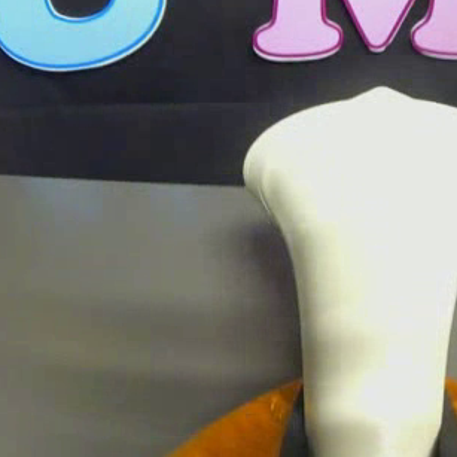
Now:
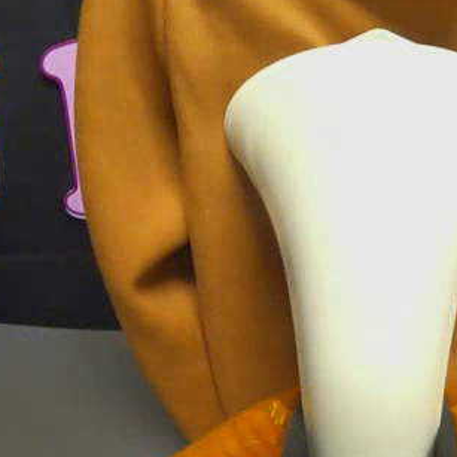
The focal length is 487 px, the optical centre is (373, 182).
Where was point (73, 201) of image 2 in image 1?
[265, 39]
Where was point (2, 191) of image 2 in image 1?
[170, 21]
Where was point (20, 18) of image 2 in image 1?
out of view
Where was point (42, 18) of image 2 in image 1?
out of view
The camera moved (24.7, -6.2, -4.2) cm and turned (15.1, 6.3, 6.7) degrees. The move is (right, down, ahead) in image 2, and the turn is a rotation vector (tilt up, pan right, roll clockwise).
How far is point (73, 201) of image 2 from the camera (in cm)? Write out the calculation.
Match in image 1: (265, 39)
Lens distortion: too large to triangulate
Estimated depth: about 66.0 cm
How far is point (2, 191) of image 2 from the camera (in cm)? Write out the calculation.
Match in image 1: (170, 21)
Lens distortion: too large to triangulate
Estimated depth: about 60.8 cm
